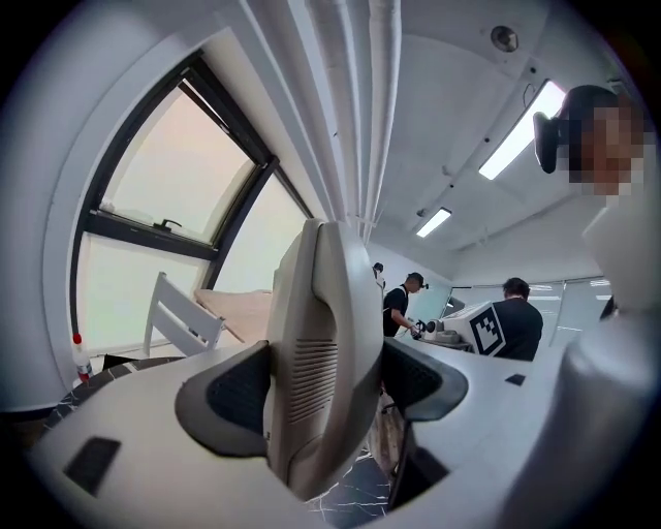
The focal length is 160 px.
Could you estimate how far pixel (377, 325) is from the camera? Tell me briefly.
Pixel (377, 325) sits 96 millimeters from the camera.
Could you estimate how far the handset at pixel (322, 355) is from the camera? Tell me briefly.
The handset at pixel (322, 355) sits 99 millimeters from the camera.
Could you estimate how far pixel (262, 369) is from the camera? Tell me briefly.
Pixel (262, 369) sits 90 millimeters from the camera.
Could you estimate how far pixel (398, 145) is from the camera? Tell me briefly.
Pixel (398, 145) sits 1929 millimeters from the camera.
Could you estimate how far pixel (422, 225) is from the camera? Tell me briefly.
Pixel (422, 225) sits 2934 millimeters from the camera.
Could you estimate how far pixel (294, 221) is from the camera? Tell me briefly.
Pixel (294, 221) sits 1999 millimeters from the camera.
